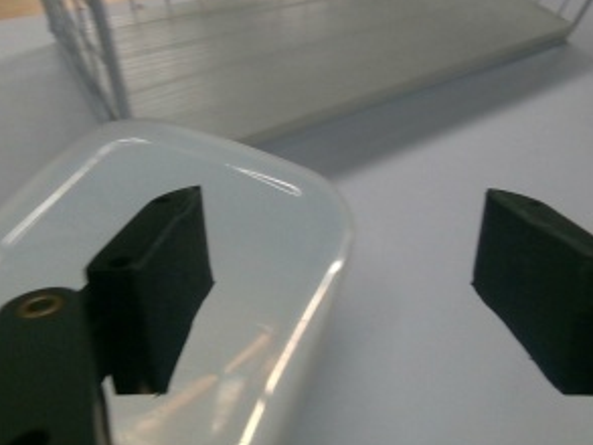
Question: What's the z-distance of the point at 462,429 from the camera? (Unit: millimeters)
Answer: 176

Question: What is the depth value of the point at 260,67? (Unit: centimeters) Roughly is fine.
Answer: 30

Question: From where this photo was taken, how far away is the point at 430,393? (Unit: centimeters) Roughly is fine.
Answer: 18

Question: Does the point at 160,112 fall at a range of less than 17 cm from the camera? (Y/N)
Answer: N

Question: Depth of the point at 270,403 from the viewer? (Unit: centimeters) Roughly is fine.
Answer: 18

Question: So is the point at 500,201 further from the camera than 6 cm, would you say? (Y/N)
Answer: Y

